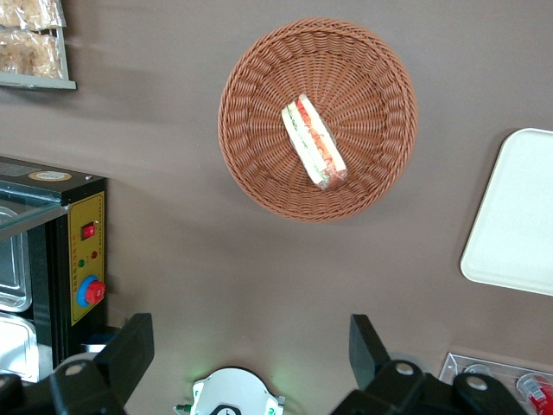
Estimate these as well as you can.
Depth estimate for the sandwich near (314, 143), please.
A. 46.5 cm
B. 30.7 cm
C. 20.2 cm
A.
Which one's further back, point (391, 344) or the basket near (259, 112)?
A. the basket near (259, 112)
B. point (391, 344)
B.
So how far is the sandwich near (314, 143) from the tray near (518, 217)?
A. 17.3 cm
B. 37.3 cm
B.
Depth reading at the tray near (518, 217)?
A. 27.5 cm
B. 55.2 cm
B.
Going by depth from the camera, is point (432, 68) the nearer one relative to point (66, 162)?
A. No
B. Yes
B.
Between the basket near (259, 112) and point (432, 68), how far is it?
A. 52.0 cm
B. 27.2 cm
B.
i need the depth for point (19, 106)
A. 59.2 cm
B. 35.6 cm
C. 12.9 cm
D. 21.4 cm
A.
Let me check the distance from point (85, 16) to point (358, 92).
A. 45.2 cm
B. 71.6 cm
A.
